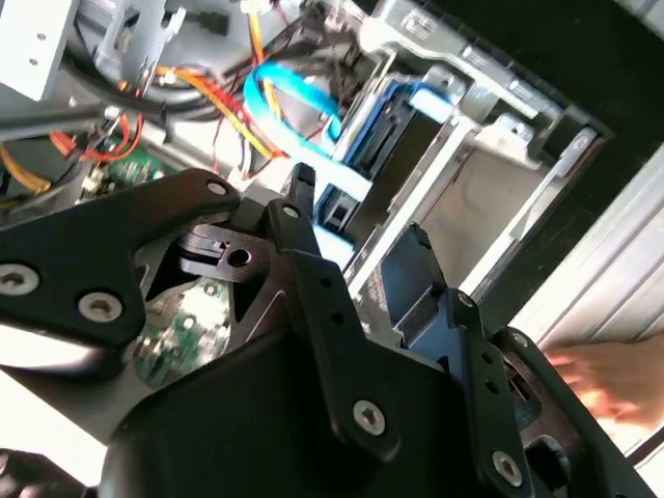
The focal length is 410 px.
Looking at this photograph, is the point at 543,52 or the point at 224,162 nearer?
the point at 543,52

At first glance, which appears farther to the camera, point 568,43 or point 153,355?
point 153,355

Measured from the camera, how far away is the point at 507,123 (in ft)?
0.552

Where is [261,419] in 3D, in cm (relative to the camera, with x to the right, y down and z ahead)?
(-1.1, 2.7, 6.3)

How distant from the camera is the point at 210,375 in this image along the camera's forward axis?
2.59 inches

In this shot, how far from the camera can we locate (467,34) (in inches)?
5.70

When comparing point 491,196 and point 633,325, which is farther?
point 633,325

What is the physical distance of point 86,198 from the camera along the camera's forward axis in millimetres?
307

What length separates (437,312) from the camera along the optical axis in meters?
0.120

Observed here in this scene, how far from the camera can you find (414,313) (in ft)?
0.417

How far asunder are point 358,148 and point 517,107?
65 millimetres

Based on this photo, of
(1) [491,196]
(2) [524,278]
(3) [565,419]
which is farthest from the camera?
(1) [491,196]

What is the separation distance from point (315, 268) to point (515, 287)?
0.395 feet

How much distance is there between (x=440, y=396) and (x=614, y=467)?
4.0 centimetres

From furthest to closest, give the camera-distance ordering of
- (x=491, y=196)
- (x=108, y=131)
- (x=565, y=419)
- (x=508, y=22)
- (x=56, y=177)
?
(x=56, y=177) → (x=108, y=131) → (x=491, y=196) → (x=508, y=22) → (x=565, y=419)

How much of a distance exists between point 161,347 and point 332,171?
0.283m

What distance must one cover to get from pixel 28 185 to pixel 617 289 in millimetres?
486

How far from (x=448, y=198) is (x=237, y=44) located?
0.637 ft

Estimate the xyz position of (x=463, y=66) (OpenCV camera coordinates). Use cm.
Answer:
(4.9, -6.7, 15.2)

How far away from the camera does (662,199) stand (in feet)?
1.135

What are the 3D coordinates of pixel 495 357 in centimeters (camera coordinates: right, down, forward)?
(3.9, 2.6, 9.7)

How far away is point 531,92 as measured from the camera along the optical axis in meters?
0.155

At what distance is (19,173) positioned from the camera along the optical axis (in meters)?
0.266
